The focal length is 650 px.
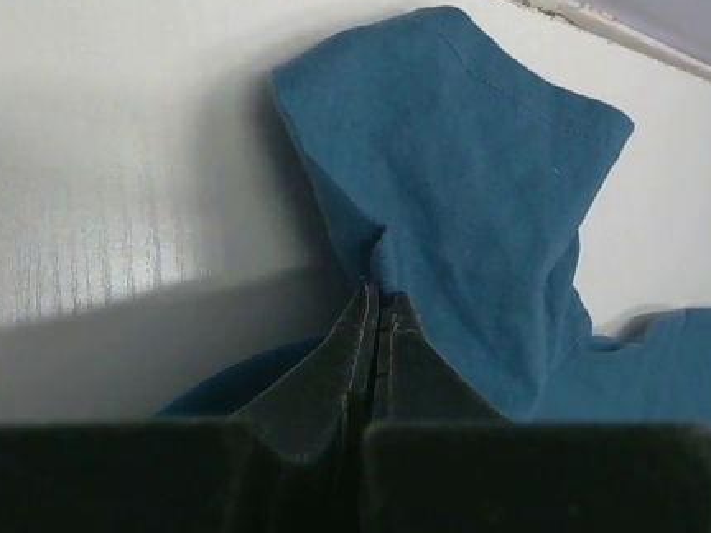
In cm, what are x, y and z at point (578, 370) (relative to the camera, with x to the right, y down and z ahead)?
(9.3, 4.3, 26.3)

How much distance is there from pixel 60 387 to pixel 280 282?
0.059 m

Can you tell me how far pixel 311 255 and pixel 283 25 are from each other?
65mm

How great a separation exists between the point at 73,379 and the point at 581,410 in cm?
20.1

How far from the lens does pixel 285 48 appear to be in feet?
0.587

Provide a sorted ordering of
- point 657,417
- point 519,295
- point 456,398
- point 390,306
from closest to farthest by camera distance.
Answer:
point 456,398 < point 390,306 < point 519,295 < point 657,417

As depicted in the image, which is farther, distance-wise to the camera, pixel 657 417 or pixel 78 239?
pixel 657 417

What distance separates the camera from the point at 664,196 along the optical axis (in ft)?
1.113

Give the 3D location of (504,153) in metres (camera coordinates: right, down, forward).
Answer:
(0.048, -0.037, 0.205)

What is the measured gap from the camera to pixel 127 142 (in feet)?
0.495

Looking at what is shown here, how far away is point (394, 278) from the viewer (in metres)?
0.176

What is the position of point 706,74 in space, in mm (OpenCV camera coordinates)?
(229, -125, 392)

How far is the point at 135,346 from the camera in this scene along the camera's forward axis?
15.2 cm

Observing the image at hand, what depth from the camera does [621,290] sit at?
30.5 cm

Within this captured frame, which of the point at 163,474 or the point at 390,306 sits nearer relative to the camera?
the point at 163,474

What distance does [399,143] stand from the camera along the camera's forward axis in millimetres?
187

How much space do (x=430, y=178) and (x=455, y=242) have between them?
0.021m

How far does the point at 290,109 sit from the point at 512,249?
0.269 ft

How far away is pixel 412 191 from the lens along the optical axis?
7.39 inches

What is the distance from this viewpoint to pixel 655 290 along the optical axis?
0.330 meters

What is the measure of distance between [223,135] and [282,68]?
24 millimetres

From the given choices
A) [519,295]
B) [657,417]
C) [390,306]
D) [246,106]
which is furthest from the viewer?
[657,417]

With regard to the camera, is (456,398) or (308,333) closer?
(456,398)
